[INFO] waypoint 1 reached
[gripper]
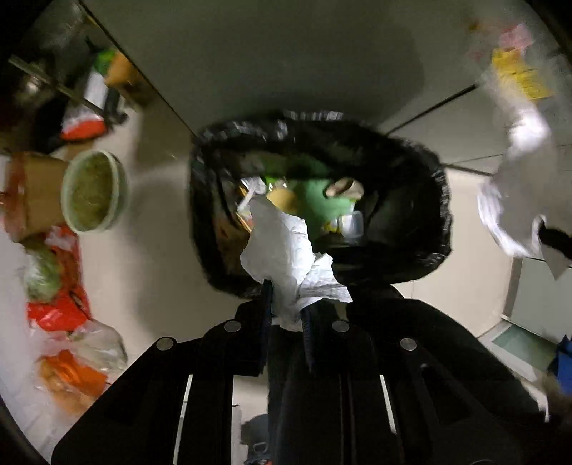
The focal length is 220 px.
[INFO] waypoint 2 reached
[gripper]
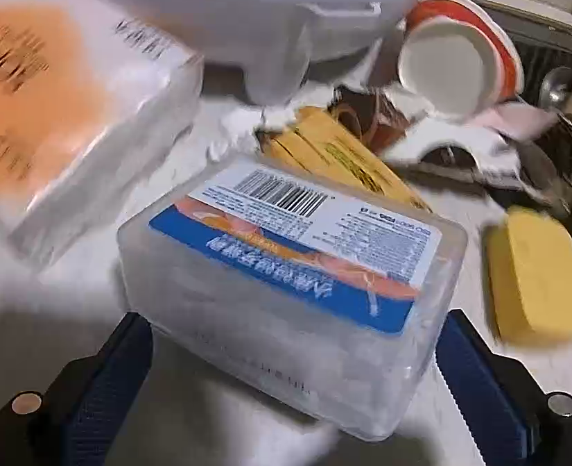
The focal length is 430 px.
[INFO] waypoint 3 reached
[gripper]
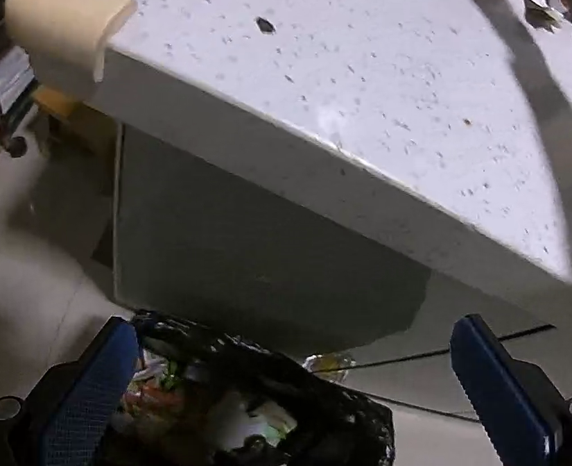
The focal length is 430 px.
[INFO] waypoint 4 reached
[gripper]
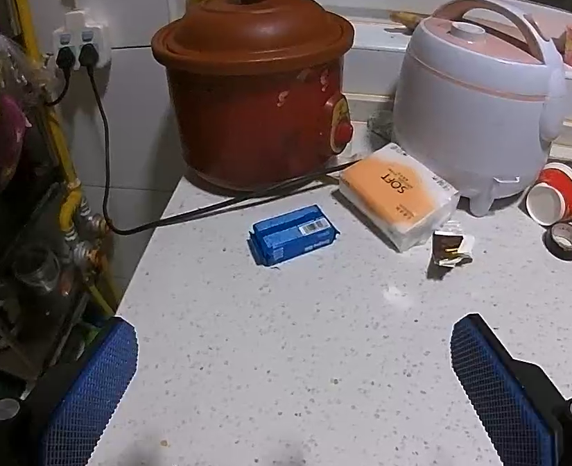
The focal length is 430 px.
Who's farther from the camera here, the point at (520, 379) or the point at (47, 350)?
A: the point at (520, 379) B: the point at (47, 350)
B
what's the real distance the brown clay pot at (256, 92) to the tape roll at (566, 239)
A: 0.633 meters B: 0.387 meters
B
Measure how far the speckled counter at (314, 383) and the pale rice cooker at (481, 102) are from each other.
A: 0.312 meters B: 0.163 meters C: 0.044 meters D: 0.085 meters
A
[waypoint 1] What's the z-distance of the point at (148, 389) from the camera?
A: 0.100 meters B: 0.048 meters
B
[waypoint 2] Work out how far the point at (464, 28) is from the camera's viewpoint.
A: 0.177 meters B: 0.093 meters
A
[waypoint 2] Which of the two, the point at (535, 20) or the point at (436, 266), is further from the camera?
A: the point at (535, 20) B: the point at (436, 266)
A
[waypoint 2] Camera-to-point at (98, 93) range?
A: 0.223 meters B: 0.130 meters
B
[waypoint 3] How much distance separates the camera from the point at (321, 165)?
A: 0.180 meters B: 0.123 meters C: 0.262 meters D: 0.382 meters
A
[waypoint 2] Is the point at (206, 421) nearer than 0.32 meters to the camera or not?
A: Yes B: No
A
